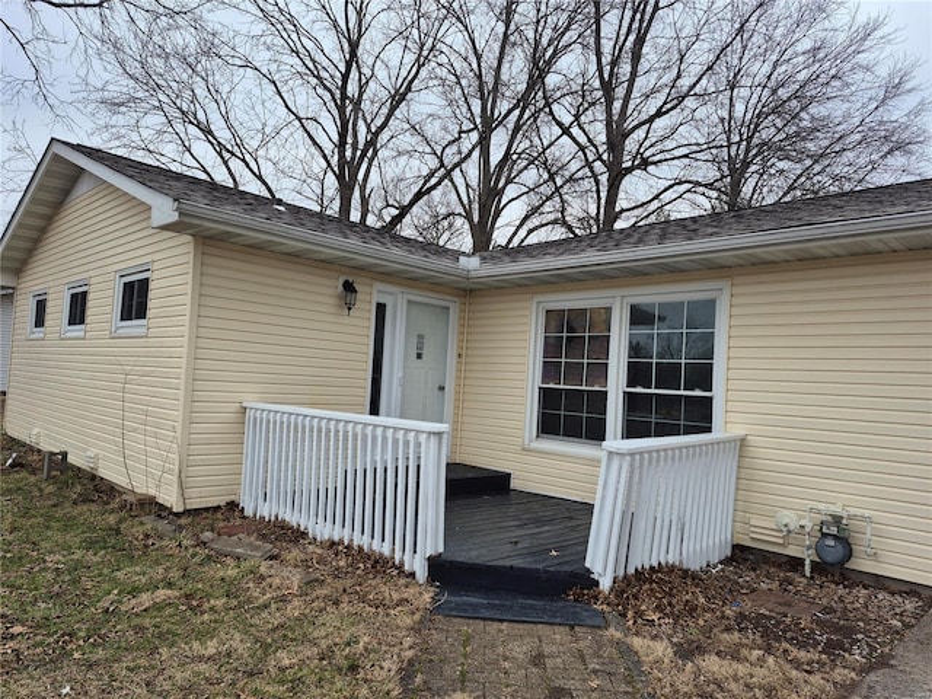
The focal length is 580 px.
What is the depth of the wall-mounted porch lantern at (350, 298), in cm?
634.0
